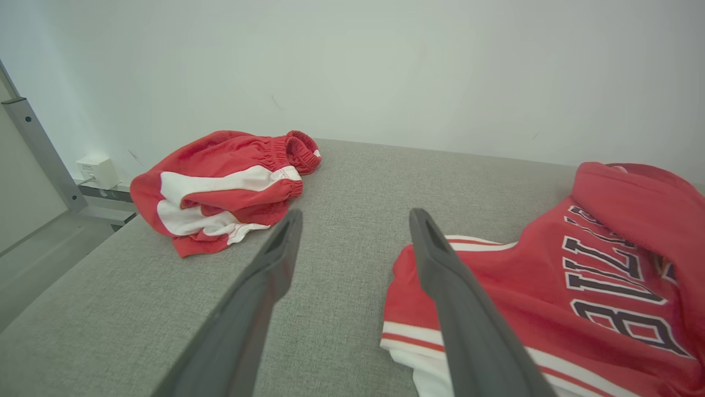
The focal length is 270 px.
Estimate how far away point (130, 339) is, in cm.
17.8
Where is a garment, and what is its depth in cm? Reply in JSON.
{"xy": [211, 194], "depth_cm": 22.2}
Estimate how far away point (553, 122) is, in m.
0.54
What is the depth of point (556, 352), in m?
0.16
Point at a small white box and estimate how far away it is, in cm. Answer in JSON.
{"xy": [96, 167], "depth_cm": 72.3}
